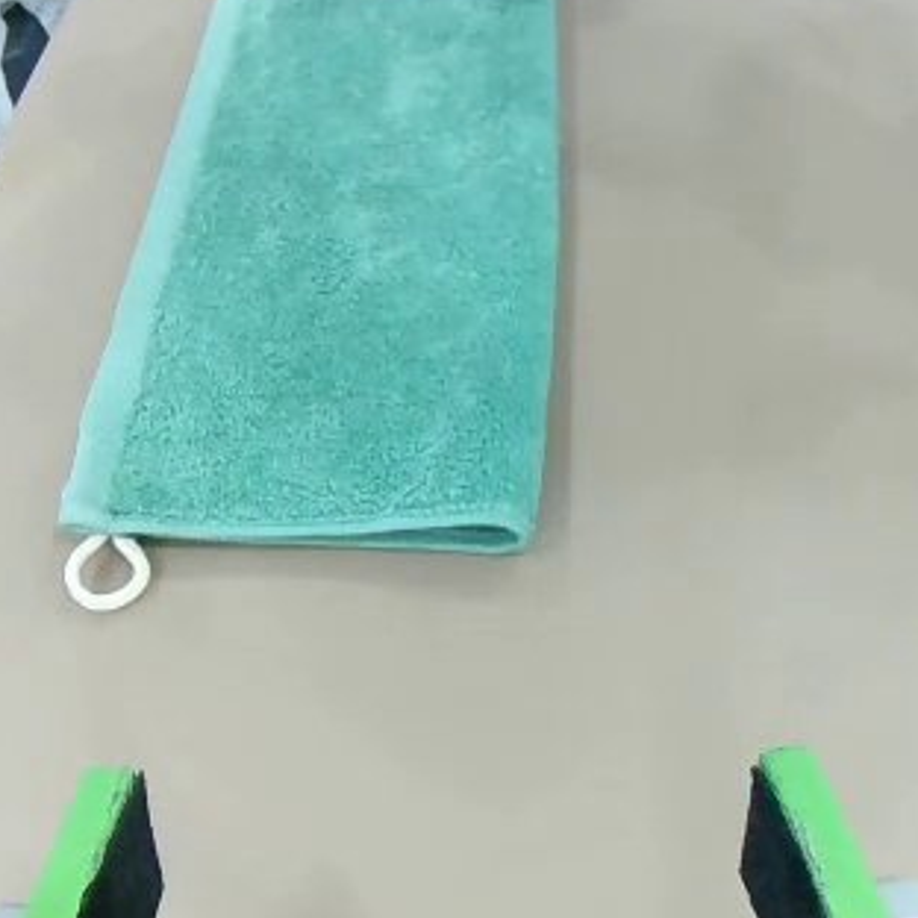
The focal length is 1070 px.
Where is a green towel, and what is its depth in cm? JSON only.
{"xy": [325, 369], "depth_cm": 40.3}
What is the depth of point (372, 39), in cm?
49.5
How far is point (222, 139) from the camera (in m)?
0.467
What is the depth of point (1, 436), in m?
0.399
